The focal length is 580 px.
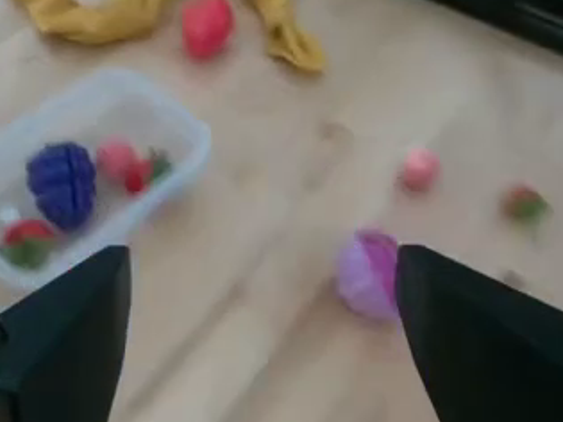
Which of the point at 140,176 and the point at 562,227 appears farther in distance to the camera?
the point at 562,227

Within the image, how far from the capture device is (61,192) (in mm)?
383

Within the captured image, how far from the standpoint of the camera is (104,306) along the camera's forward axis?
0.278 ft

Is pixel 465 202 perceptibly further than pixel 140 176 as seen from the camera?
Yes

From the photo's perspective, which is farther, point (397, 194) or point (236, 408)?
point (397, 194)

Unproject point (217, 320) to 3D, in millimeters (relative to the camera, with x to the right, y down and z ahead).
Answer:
(-44, 72, 384)

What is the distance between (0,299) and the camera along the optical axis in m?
0.376

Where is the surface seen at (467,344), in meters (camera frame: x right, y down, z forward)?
(0.026, 0.019, 0.087)

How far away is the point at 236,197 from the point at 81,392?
0.365m

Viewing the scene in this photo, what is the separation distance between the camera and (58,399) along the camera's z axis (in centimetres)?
6.8

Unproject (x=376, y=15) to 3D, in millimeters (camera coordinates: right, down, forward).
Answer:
(93, -196, 582)

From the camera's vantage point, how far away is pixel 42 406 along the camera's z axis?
6.4 centimetres

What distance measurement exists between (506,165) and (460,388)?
1.402 ft

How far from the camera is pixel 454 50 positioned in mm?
560

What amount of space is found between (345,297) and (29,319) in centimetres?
31.1

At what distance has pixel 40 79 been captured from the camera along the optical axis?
0.493 meters

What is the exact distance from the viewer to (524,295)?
8.7 centimetres

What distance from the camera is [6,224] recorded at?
405 millimetres

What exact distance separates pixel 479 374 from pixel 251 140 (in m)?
0.402

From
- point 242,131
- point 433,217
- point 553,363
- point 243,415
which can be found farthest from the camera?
point 242,131

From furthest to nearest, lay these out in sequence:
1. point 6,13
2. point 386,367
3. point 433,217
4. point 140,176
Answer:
point 6,13 > point 433,217 > point 140,176 > point 386,367

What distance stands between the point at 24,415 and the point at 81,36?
502 mm

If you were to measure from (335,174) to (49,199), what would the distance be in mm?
217
